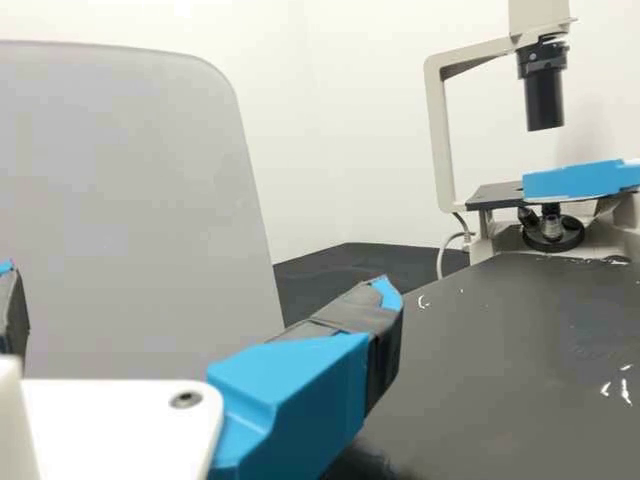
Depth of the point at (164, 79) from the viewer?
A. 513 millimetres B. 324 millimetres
B

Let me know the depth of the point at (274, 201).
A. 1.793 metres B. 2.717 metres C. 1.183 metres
C

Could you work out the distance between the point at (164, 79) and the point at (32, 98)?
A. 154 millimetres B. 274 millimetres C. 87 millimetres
C

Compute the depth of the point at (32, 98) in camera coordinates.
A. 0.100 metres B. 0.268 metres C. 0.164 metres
B

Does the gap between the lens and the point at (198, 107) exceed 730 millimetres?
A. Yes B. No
B

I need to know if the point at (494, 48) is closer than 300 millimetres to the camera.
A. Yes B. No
B

